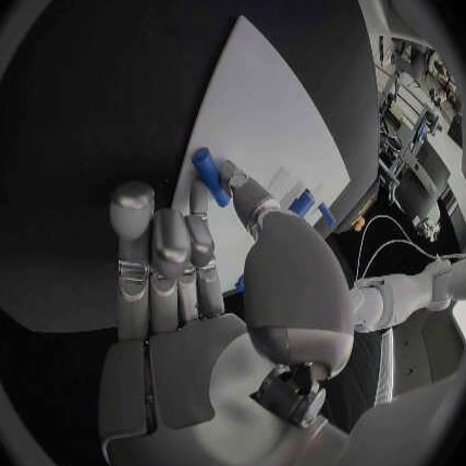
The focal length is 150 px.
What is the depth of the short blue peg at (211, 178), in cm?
11.6
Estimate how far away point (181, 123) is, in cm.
9.1
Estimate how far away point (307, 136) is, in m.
0.133
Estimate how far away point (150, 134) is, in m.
0.087
